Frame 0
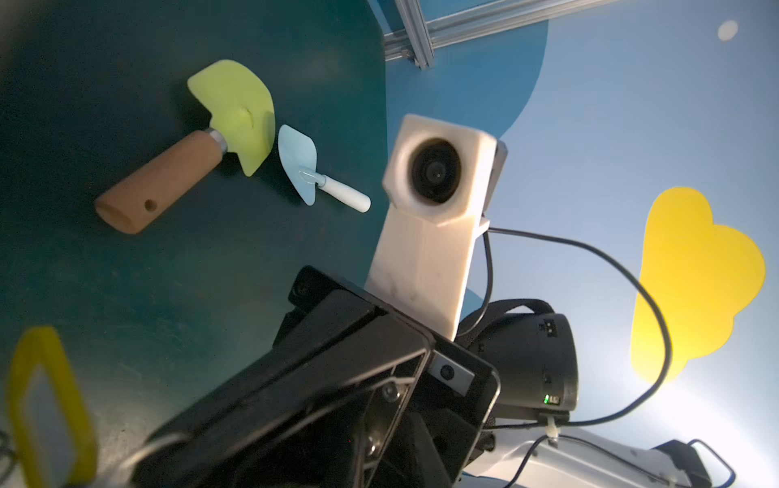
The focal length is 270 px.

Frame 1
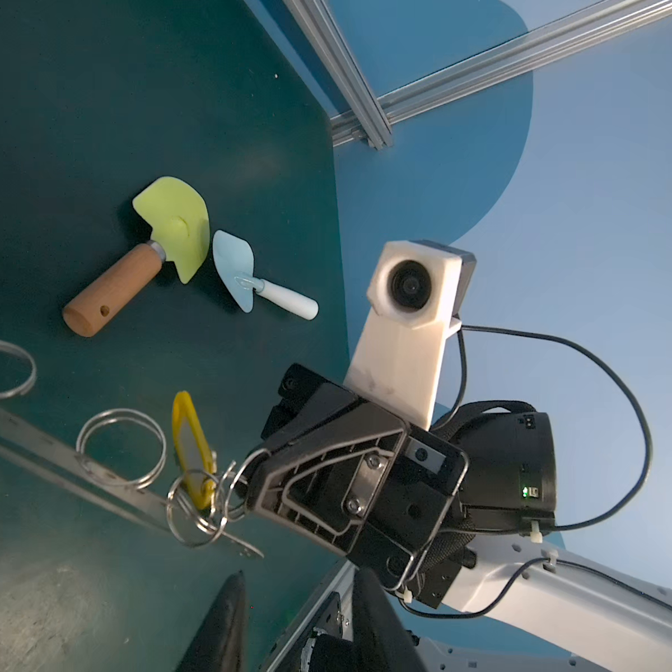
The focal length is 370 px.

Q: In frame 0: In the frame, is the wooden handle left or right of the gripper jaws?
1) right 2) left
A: 2)
